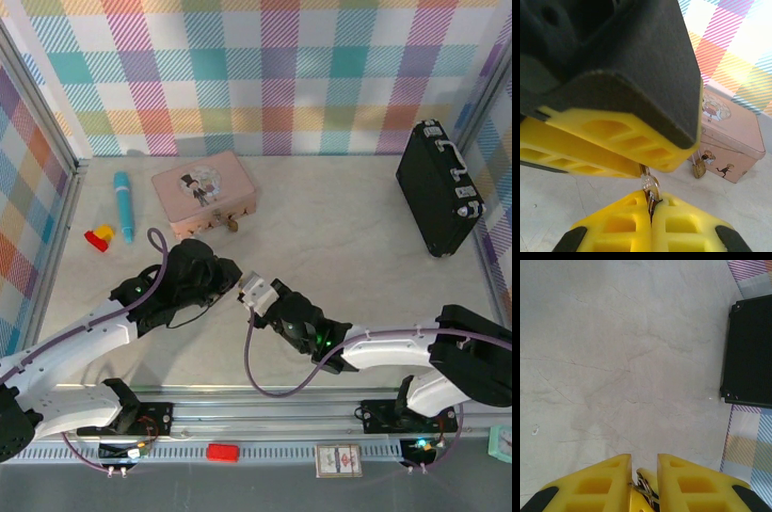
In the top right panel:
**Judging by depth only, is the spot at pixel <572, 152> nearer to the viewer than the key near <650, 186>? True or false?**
True.

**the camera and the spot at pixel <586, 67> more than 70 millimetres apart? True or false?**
False.

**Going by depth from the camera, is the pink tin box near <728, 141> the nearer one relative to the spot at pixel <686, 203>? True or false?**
False.

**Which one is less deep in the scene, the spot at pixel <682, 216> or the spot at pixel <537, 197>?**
The spot at pixel <682, 216>.

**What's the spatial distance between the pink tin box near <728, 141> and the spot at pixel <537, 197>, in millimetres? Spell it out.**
Three hundred two millimetres.

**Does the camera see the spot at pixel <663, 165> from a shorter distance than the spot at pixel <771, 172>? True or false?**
True.

